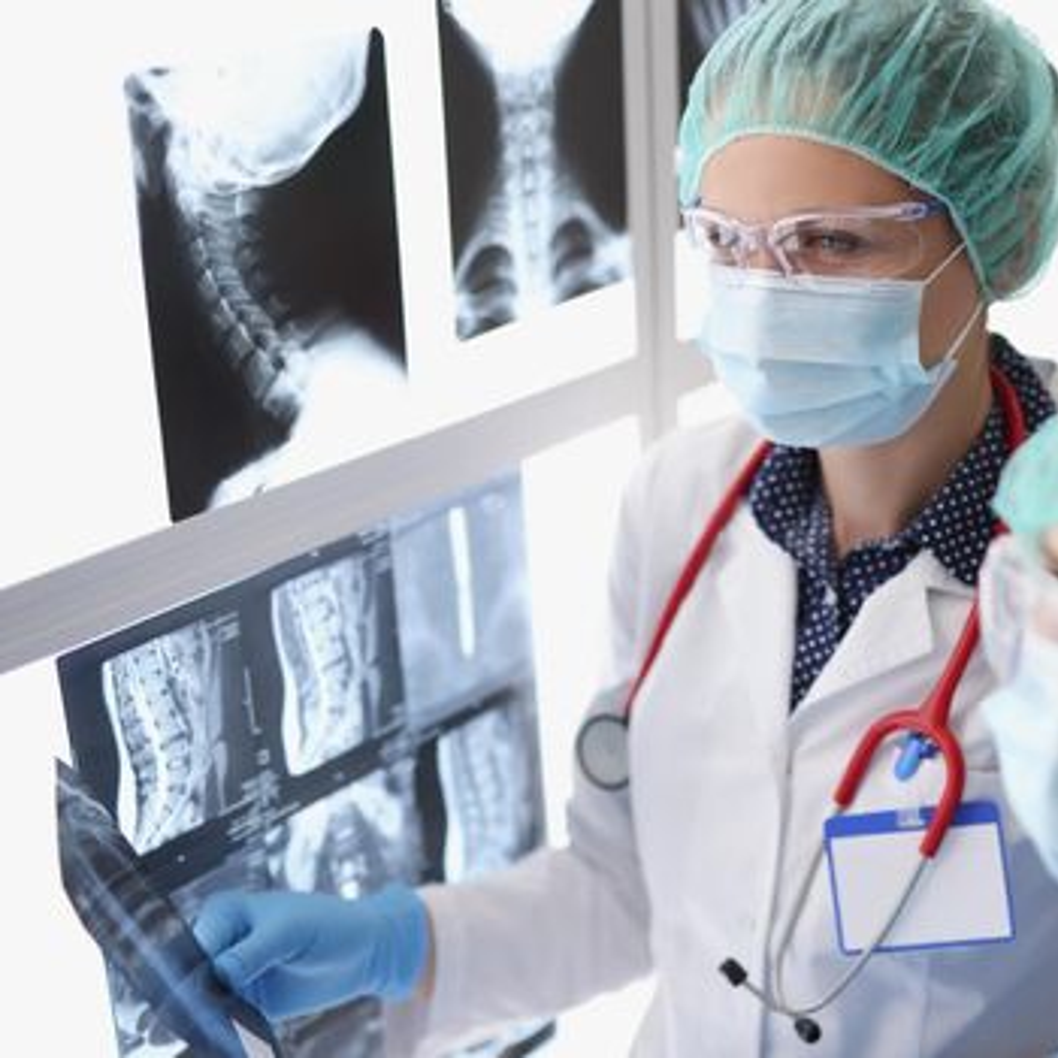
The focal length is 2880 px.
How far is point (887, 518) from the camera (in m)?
1.839
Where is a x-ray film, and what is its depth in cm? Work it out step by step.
Location: (264, 258)
Edges: (252, 494), (276, 52)
Span in the image = √((276 − 252)² + (494 − 52)²) = 443 px
True span ≈ 27.0 cm
Distance from the camera = focal length × true span / span in the image = 2880 × 27.0 / 443 = 175.5 cm
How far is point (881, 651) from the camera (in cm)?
179.0
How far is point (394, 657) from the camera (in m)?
1.961
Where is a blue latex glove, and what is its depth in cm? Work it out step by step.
Location: (315, 947)
Edges: (204, 947), (427, 947)
Span in the image = 427 − 204 = 223 px
True span ≈ 14.1 cm
Distance from the camera = focal length × true span / span in the image = 2880 × 14.1 / 223 = 182.1 cm
